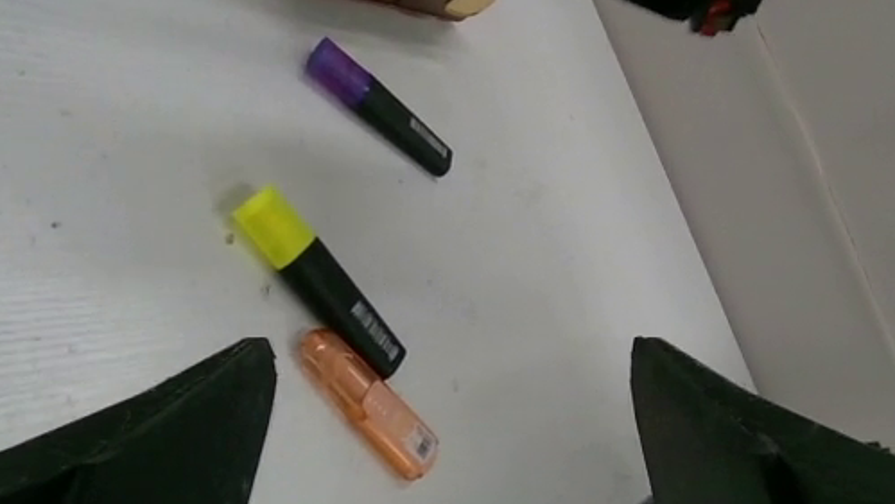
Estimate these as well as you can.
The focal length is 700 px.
Q1. Do we move right or left to line up with the orange pen at [372, 408]?
A1. Looks like left.

Q2. How far in the gripper's pointing direction does the orange pen at [372, 408] lie beyond the fingertips (cm)?
A2. That'd be 7.1 centimeters.

Q3. The purple-capped marker at [332, 69], left of the hand or right of it?
A3. Pretty sure it's left.

Q4. Lateral offset direction of the yellow-capped black highlighter at [268, 219] relative to the TCP: left or right?
A4. Pretty sure it's left.

